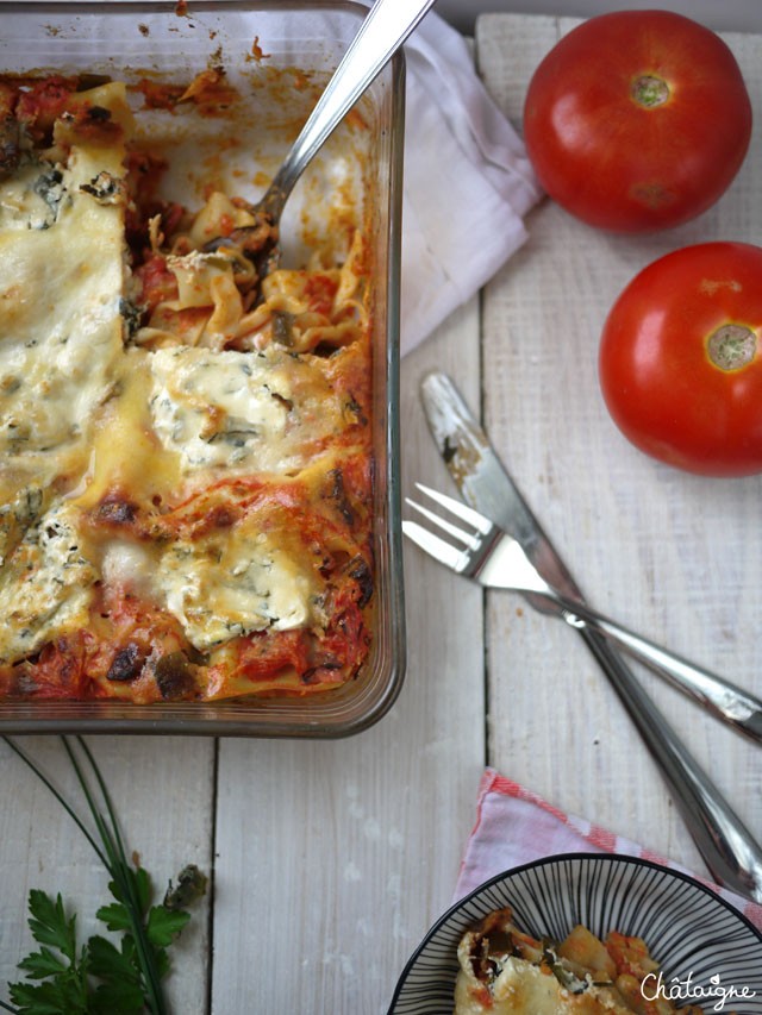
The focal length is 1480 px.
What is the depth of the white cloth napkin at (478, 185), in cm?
56.1
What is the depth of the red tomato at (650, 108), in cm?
52.5
